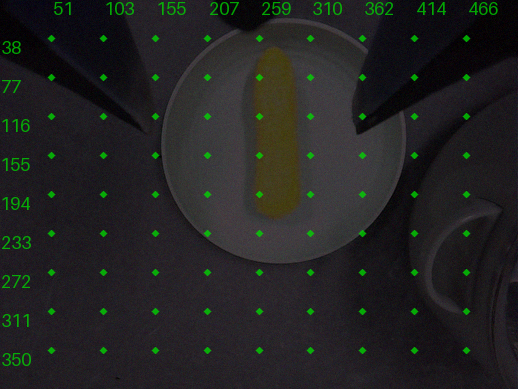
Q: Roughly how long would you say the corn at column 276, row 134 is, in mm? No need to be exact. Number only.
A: 135
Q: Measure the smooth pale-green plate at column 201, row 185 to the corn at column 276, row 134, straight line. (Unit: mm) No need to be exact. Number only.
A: 86
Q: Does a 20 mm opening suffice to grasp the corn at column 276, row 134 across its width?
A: No
